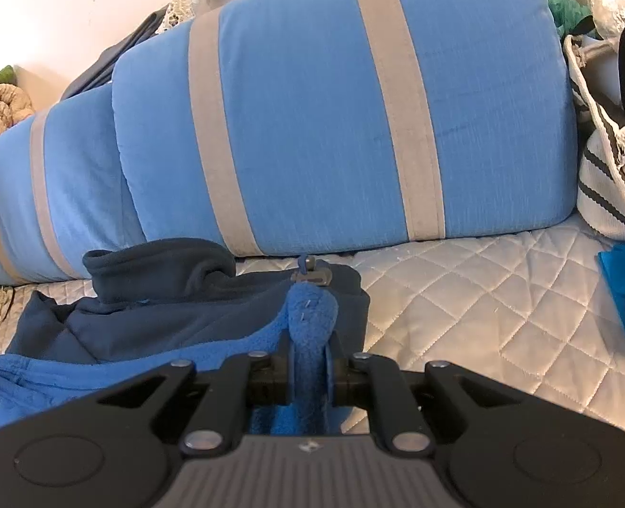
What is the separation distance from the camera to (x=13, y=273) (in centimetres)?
58.9

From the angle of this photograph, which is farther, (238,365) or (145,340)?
(145,340)

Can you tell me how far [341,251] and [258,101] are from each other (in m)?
0.200

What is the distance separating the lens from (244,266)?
1.524 ft

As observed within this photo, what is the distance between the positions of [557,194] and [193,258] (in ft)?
1.377

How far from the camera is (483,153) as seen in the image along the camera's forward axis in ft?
1.060

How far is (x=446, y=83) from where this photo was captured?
0.307 meters

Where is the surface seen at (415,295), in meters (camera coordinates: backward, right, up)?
(-0.329, 0.099, -0.040)

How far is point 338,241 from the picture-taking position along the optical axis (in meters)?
0.411

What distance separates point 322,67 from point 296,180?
129mm

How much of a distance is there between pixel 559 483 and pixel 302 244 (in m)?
0.394

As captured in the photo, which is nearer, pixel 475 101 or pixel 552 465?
pixel 552 465

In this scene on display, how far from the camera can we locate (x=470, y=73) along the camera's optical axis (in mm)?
296

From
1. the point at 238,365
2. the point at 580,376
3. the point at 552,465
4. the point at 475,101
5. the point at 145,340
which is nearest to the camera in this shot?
the point at 552,465

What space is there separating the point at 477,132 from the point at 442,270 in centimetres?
14.7

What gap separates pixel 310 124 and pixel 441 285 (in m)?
0.214

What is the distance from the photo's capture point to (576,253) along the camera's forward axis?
0.981 ft

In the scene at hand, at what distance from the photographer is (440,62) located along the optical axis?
0.987ft

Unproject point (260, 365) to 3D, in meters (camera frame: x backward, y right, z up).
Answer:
(-0.099, -0.015, -0.033)

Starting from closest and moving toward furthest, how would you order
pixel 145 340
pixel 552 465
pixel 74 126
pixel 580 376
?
pixel 552 465 < pixel 580 376 < pixel 145 340 < pixel 74 126

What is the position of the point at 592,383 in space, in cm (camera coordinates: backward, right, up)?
(-19.8, 22.1, -10.3)

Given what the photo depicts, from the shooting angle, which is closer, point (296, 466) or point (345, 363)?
point (296, 466)

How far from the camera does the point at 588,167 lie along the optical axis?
29.2 cm
